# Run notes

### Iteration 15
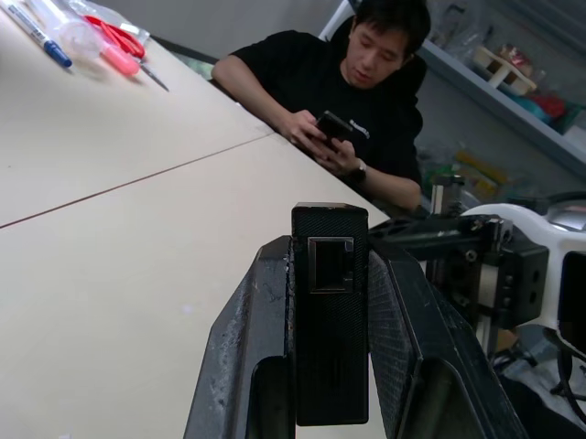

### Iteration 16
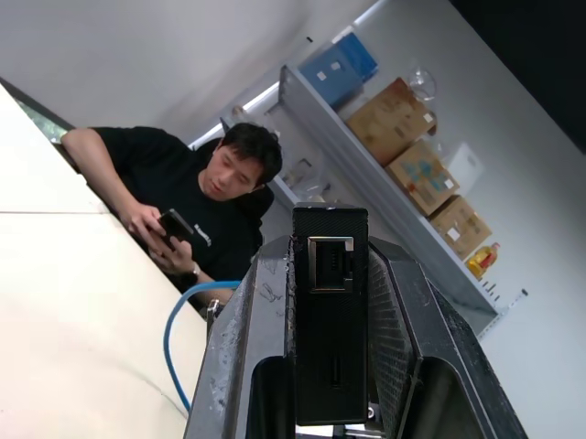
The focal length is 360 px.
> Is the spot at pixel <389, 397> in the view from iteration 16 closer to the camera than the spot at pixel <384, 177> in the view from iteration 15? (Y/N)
Y
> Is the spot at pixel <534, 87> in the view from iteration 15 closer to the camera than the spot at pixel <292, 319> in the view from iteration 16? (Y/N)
N
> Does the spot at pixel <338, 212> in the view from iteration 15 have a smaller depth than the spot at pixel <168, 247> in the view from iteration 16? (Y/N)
Y
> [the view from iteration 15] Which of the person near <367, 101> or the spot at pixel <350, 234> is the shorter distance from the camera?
spot at pixel <350, 234>
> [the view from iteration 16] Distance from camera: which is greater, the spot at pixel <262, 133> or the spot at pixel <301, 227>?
spot at pixel <262, 133>
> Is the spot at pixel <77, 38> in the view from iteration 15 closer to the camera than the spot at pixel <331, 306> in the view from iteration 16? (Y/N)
N
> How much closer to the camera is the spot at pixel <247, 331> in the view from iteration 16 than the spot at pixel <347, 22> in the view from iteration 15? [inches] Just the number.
37.0
